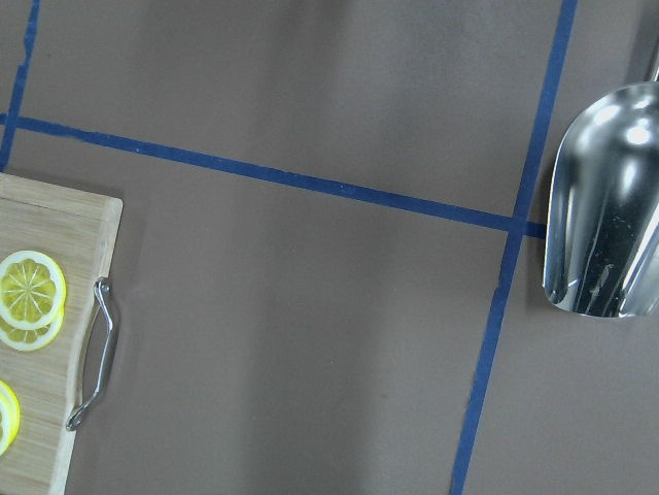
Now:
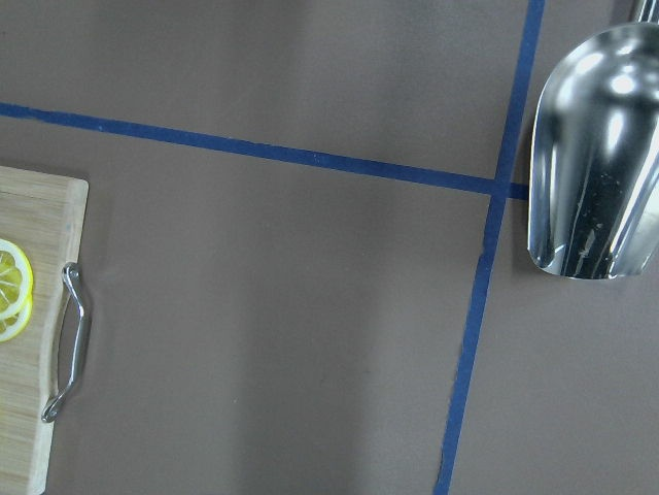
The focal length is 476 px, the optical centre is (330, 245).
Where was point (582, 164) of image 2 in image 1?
[596, 208]
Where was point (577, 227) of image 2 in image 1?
[589, 266]
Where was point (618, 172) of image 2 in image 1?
[630, 217]
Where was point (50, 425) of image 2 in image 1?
[73, 433]
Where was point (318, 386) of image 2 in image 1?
[335, 407]
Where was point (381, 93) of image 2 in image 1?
[407, 130]
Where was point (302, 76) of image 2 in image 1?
[332, 111]
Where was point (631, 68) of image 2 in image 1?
[645, 121]
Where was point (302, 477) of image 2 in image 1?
out of view
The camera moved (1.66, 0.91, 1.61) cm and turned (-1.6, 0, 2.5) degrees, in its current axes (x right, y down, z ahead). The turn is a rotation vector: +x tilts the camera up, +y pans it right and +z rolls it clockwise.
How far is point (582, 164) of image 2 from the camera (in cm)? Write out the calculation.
Same point in image 1: (596, 208)
Lens distortion: small
Corrected for the turn = (596, 208) rotated by (1.6, 0, -2.5) degrees = (595, 183)
Disparity in y = 183 − 164 = 19 px
Pixels from centre = 183 − 245 = -62 px
Depth = (focal length × move down − pixels from centre × move ahead) / disparity = (476 × 0.91 − (-62) × 1.61) / 19 = (433.16 − (-99.82)) / 19 = 532.98 / 19 = 28.1 cm
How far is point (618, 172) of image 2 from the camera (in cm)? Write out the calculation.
Same point in image 1: (630, 217)
Lens distortion: small
Corrected for the turn = (630, 217) rotated by (1.6, 0, -2.5) degrees = (629, 191)
Disparity in y = 191 − 172 = 19 px
Pixels from centre = 191 − 245 = -54 px
Depth = (focal length × move down − pixels from centre × move ahead) / disparity = (476 × 0.91 − (-54) × 1.61) / 19 = (433.16 − (-86.94)) / 19 = 520.1 / 19 = 27.4 cm
